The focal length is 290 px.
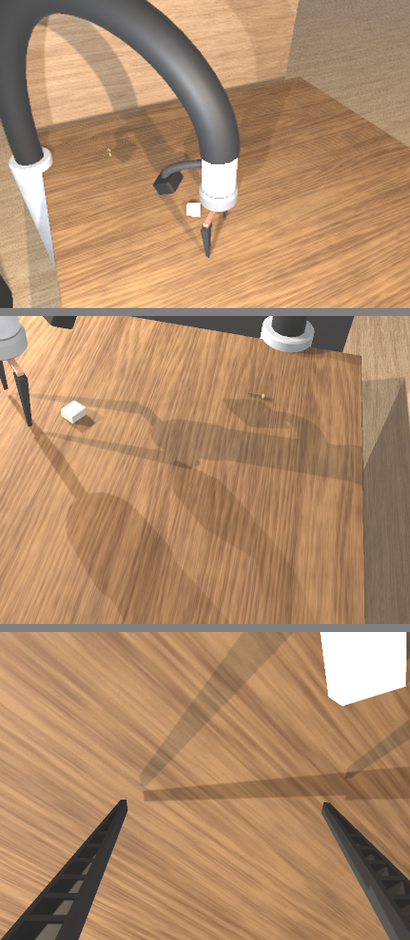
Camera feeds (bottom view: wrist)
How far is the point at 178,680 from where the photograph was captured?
0.366 ft

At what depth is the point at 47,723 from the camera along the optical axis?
12.0 cm

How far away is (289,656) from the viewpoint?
10.8cm

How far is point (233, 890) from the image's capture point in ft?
0.574

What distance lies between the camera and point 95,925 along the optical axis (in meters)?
0.188

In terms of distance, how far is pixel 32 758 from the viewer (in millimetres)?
128

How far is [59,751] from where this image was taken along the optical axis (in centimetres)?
12.6

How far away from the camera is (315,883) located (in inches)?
6.86

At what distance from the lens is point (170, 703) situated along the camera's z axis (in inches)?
4.58
